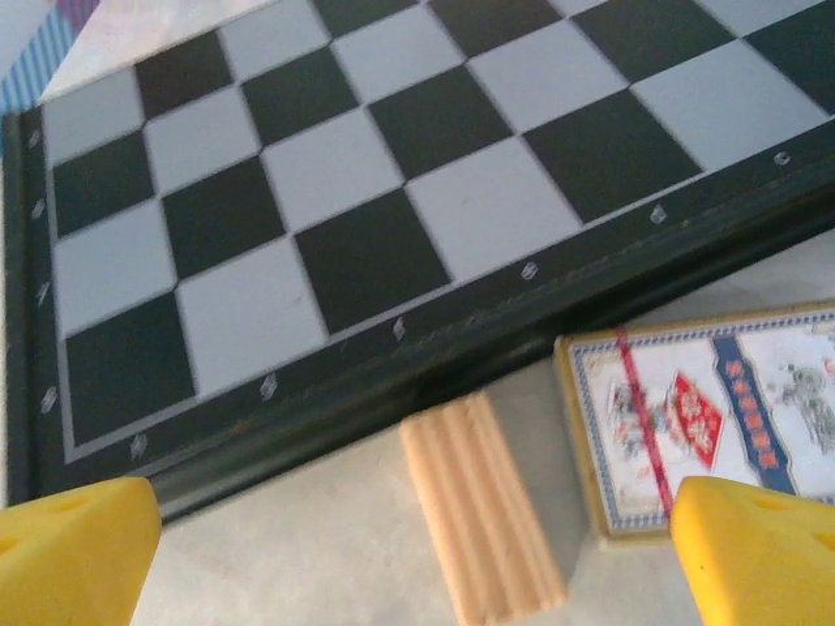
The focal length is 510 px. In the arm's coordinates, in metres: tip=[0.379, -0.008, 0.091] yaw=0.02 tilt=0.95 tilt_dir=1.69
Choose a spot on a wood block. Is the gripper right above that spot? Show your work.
Wood block: pixel (502, 577)
Spot straight below the gripper: (442, 535)
Error right in the picture ≈ 0.016 m
Error up in the picture ≈ -0.010 m
Picture right, in the arm's axes = (cos(yaw), sin(yaw)) = (cos(0.02), sin(0.02)) = (1.000, 0.020)
Picture up, in the arm's axes = (-sin(yaw), cos(yaw)) = (-0.020, 1.000)
Move = error right × picture right + error up × picture up = 0.016 × (1.000, 0.020) + (-0.010) × (-0.020, 1.000) = (0.016, -0.010) m
Target = tip + move = (0.379, -0.008) + (0.016, -0.010) = (0.395, -0.018) m
Distance to move = √(0.016² + (-0.010)²) = 0.019 m
Lined up (within 0.02 m)? 0.019 < 0.02, so yes
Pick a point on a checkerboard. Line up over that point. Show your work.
Checkerboard: pixel (326, 188)
Spot straight below the gripper: (442, 535)
Error right in the picture ≈ -0.031 m
Error up in the picture ≈ 0.104 m
Picture right, in the arm's axes = (cos(yaw), sin(yaw)) = (cos(0.02), sin(0.02)) = (1.000, 0.020)
Picture up, in the arm's axes = (-sin(yaw), cos(yaw)) = (-0.020, 1.000)
Move = error right × picture right + error up × picture up = -0.031 × (1.000, 0.020) + 0.104 × (-0.020, 1.000) = (-0.033, 0.103) m
Target = tip + move = (0.379, -0.008) + (-0.033, 0.103) = (0.346, 0.095) m
Distance to move = √((-0.033)² + 0.103²) = 0.108 m
Lined up already (within 0.02 m)? 0.108 ≥ 0.02, so no
